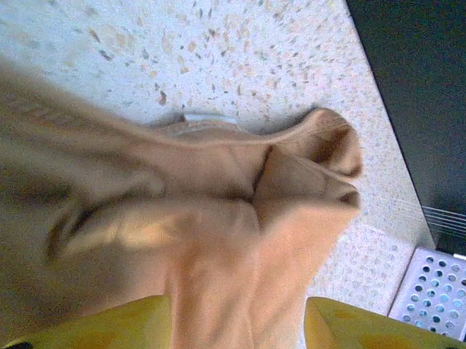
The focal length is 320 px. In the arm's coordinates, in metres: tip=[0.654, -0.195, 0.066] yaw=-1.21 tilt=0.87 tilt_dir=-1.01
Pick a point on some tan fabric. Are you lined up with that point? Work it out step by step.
Tan fabric: at (100, 212)
Going straight down, the gripper lands at: (174, 275)
Offset right in the picture ≈ -0.020 m
Offset up in the picture ≈ 0.029 m
Picture right, in the arm's axes = (cos(yaw), sin(yaw)) = (cos(-1.21), sin(-1.21)) = (0.353, -0.936)
Picture up, in the arm's axes = (-sin(yaw), cos(yaw)) = (0.936, 0.353)
Move = offset right × picture right + offset up × picture up = -0.020 × (0.353, -0.936) + 0.029 × (0.936, 0.353) = (0.020, 0.029) m
Target = tip + move = (0.654, -0.195) + (0.020, 0.029) = (0.674, -0.166) m
Distance to move = √(0.020² + 0.029²) = 0.035 m
Lined up (within 0.02 m)? 0.035 ≥ 0.02, so no
